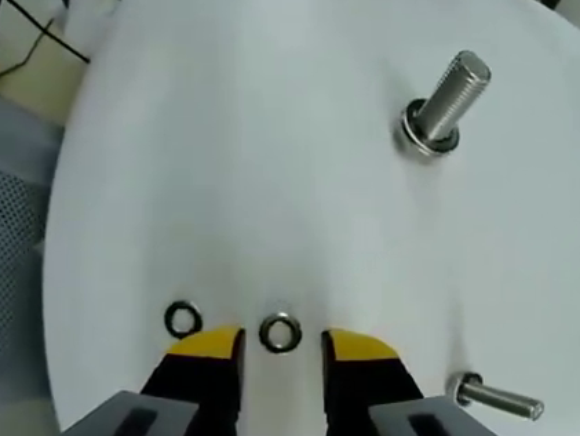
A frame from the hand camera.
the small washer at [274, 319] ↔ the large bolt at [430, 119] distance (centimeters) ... 12
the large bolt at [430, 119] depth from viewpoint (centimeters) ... 13
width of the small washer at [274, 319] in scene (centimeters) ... 2
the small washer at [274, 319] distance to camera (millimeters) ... 126
